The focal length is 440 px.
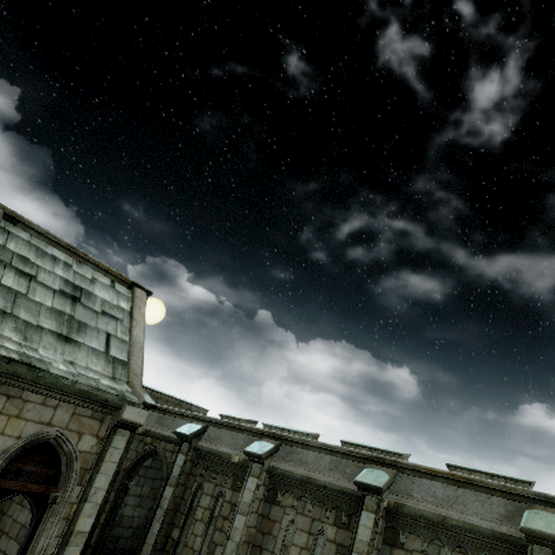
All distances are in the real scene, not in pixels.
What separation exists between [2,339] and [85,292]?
9.29 feet

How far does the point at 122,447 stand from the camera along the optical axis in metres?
10.7

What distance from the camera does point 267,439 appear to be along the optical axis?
12.7 metres

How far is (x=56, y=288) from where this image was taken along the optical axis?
11531mm

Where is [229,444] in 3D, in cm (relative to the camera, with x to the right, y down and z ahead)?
(-144, 534, 1363)

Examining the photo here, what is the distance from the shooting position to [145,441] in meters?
15.8

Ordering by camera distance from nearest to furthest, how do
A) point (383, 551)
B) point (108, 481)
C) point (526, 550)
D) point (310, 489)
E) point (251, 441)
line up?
point (526, 550)
point (383, 551)
point (108, 481)
point (310, 489)
point (251, 441)

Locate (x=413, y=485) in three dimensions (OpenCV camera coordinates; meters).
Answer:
(3.22, 4.97, 9.63)

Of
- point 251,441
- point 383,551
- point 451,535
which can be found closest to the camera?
point 451,535

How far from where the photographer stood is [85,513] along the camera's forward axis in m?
9.99

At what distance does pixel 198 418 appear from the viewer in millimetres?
14851

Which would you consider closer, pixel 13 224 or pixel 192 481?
pixel 13 224

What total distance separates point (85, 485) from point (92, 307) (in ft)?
14.4

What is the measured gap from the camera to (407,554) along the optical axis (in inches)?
355

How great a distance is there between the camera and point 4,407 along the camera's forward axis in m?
9.16

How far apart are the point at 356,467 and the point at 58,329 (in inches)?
313

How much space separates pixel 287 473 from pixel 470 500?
16.1 feet

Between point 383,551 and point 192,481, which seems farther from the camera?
point 192,481

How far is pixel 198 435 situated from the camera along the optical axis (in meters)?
14.3

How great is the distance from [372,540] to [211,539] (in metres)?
5.32

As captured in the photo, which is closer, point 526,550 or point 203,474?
point 526,550

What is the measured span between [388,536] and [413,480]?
4.57ft

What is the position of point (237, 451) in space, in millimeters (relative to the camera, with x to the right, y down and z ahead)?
(-1147, 5393, 13190)
